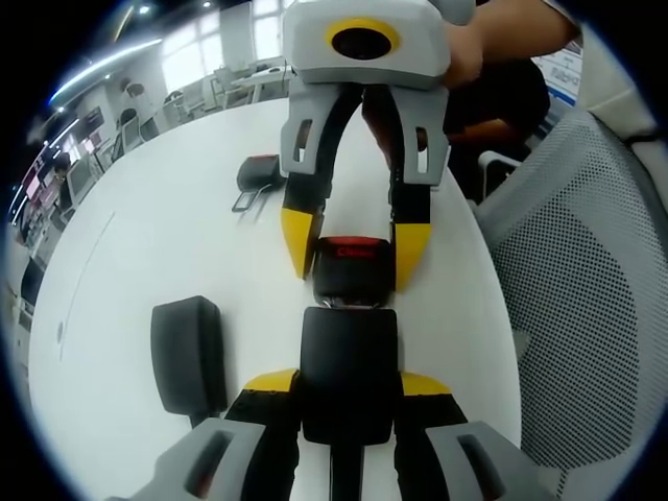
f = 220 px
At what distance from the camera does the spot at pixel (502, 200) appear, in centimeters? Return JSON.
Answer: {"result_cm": 18.3}
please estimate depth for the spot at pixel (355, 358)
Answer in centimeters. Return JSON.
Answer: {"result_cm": 10.0}
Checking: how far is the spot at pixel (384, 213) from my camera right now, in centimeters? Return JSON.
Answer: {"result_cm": 19.9}
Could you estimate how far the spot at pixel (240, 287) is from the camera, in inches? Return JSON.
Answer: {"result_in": 6.0}
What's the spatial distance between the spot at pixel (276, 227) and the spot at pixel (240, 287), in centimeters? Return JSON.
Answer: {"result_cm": 6.3}
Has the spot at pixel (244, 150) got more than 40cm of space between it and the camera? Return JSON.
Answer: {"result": false}
